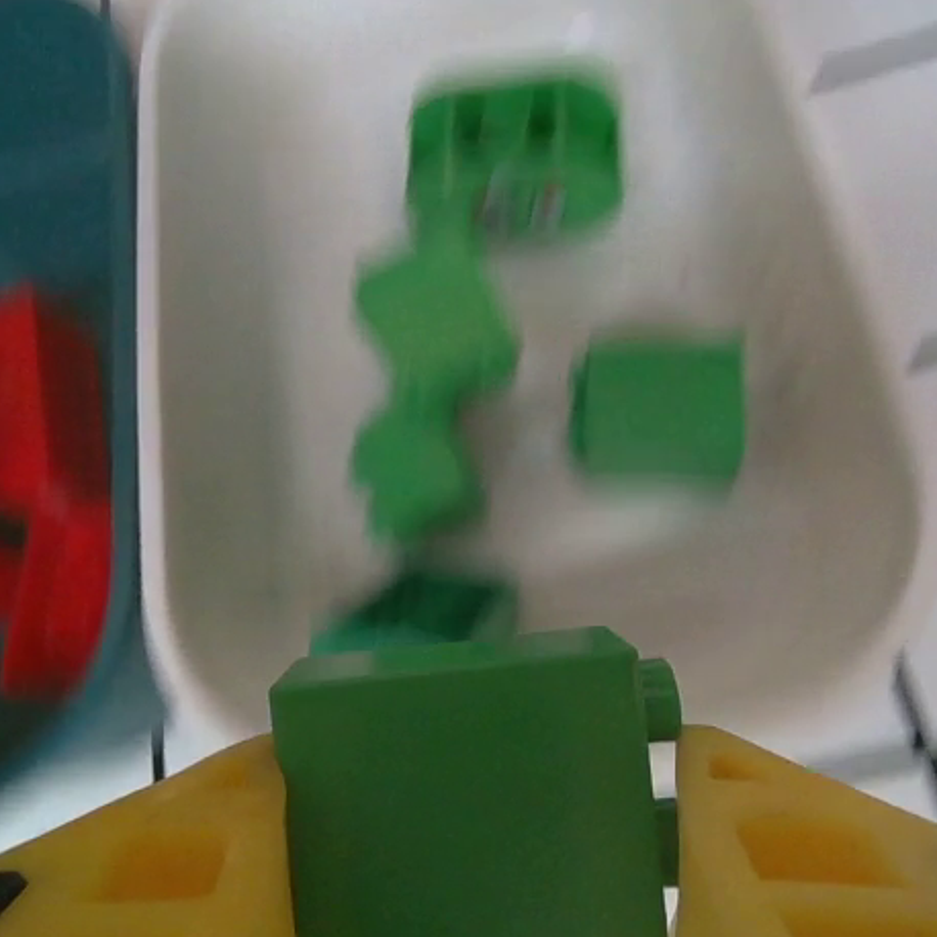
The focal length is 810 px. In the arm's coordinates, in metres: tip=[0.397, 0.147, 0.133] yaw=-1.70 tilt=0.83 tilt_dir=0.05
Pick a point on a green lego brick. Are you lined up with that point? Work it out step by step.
Green lego brick: at (473, 809)
Where the gripper would land if it went straight down: (479, 785)
Offset right in the image ~ 0.002 m
Offset up in the image ~ -0.002 m
Image right, in the arm's axes = (cos(yaw), sin(yaw)) = (cos(-1.70), sin(-1.70)) = (-0.129, -0.992)
Image up, in the arm's axes = (-sin(yaw), cos(yaw)) = (0.992, -0.129)
Move = offset right * image right + offset up * image up = 0.002 * (-0.129, -0.992) + (-0.002) * (0.992, -0.129) = (-0.002, -0.002) m
Target = tip + move = (0.397, 0.147) + (-0.002, -0.002) = (0.395, 0.145) m
Distance to move = sqrt((-0.002)**2 + (-0.002)**2) = 0.003 m
Lined up (within 0.02 m)? 0.003 < 0.02, so yes
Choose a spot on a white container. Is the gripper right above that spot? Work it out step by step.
White container: at (248, 215)
Where the gripper would land if it went straight down: (479, 785)
Offset right in the image ~ -0.089 m
Offset up in the image ~ 0.170 m
Image right, in the arm's axes = (cos(yaw), sin(yaw)) = (cos(-1.70), sin(-1.70)) = (-0.129, -0.992)
Image up, in the arm's axes = (-sin(yaw), cos(yaw)) = (0.992, -0.129)
Move = offset right * image right + offset up * image up = -0.089 * (-0.129, -0.992) + 0.170 * (0.992, -0.129) = (0.180, 0.066) m
Target = tip + move = (0.397, 0.147) + (0.180, 0.066) = (0.577, 0.213) m
Distance to move = sqrt(0.180**2 + 0.066**2) = 0.192 m
Lined up (within 0.02 m)? 0.192 >= 0.02, so no
